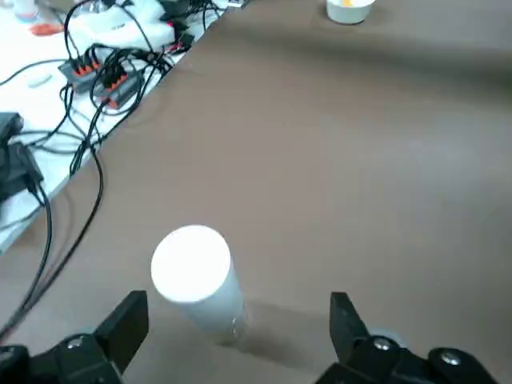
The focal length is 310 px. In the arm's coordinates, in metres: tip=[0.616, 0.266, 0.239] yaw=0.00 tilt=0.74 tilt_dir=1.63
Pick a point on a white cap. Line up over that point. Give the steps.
White cap: pixel (190, 263)
Going straight down, the gripper lands at: (265, 361)
Offset right in the picture ≈ -0.046 m
Offset up in the picture ≈ 0.043 m
Picture right, in the arm's axes = (cos(yaw), sin(yaw)) = (cos(0.00), sin(0.00)) = (1.000, 0.000)
Picture up, in the arm's axes = (-sin(yaw), cos(yaw)) = (0.000, 1.000)
Move = offset right × picture right + offset up × picture up = -0.046 × (1.000, 0.000) + 0.043 × (0.000, 1.000) = (-0.046, 0.043) m
Goal = tip + move = (0.616, 0.266) + (-0.046, 0.043) = (0.570, 0.309) m
Distance to move = √((-0.046)² + 0.043²) = 0.063 m
Already lined up (within 0.02 m)? 0.063 ≥ 0.02, so no
